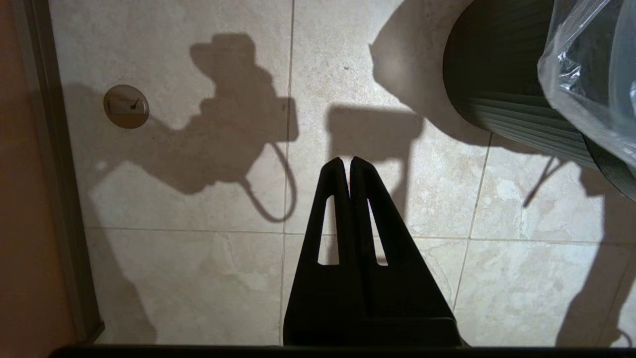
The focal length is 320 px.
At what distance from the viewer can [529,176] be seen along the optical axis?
1.648 ft

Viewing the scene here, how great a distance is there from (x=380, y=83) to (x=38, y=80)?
1.428 ft

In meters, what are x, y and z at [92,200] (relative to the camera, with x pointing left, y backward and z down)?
(0.328, -0.474, 0.026)

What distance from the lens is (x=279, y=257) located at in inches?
20.49

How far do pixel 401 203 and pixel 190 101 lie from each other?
1.138ft

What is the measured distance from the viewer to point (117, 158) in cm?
46.0

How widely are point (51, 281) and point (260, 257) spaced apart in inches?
11.09

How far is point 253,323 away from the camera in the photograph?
1.808 feet

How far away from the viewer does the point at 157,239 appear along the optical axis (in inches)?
19.61

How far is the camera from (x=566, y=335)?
59.6 centimetres

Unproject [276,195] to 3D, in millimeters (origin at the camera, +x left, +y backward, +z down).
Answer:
(57, -490, 20)

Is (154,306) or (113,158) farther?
(154,306)

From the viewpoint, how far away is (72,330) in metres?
0.484

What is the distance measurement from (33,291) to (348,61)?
50.9 centimetres

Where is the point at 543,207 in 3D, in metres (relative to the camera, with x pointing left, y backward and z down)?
(-0.377, -0.519, 0.041)

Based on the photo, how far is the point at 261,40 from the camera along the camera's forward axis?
429 millimetres

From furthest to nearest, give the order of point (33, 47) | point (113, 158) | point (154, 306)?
point (154, 306), point (113, 158), point (33, 47)

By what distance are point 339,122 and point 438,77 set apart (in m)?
0.155

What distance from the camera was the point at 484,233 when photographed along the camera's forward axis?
52.7 centimetres

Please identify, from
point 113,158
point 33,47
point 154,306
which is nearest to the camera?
point 33,47

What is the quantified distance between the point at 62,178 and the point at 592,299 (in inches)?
34.99

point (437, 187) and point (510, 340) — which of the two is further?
point (510, 340)

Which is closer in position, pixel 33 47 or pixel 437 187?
pixel 33 47
